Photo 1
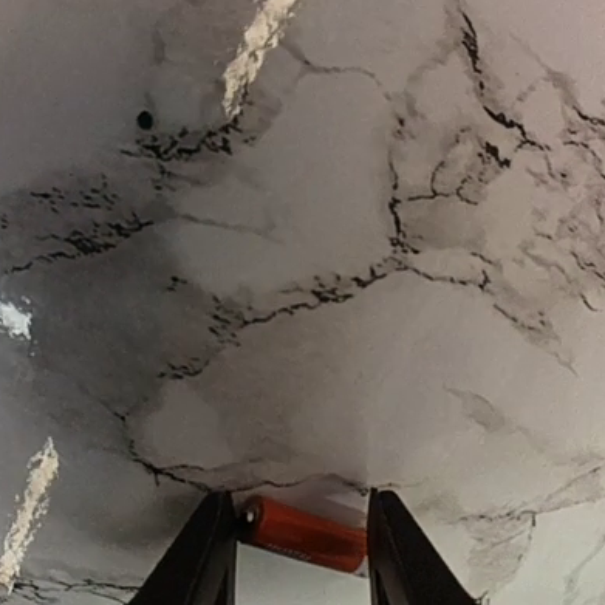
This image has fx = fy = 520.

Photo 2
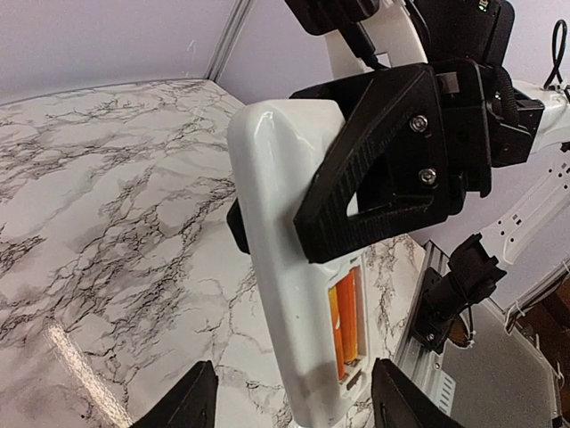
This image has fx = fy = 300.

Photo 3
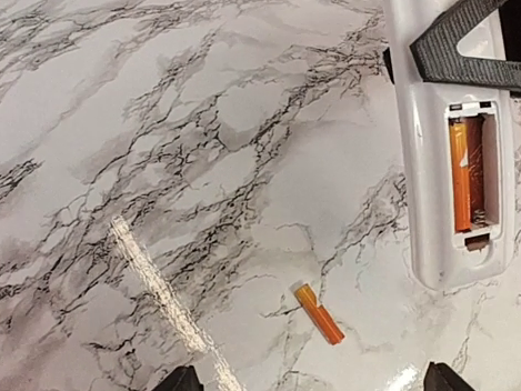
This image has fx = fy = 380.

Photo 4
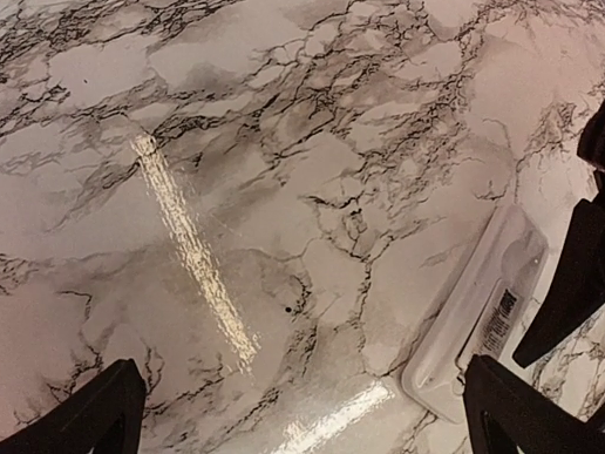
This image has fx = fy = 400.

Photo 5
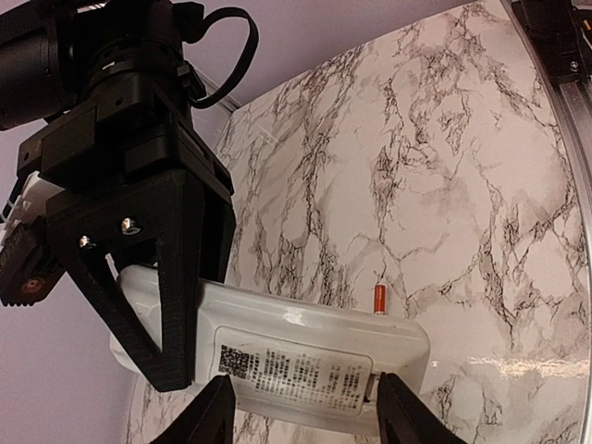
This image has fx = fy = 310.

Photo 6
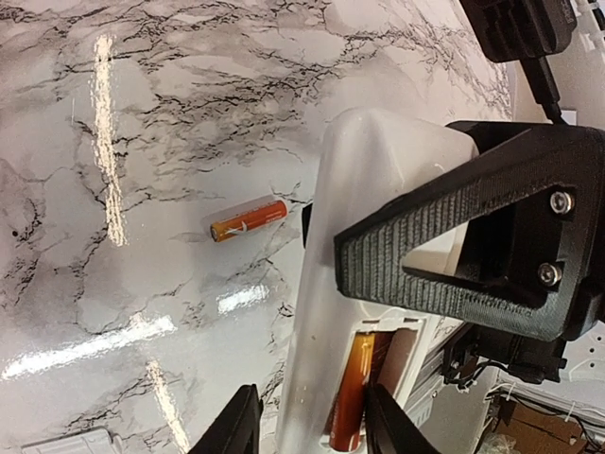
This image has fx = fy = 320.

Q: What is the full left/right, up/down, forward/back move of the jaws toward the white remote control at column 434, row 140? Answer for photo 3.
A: right: 44 mm, up: 51 mm and forward: 61 mm
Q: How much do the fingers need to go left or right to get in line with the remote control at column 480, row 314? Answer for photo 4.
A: right: 92 mm
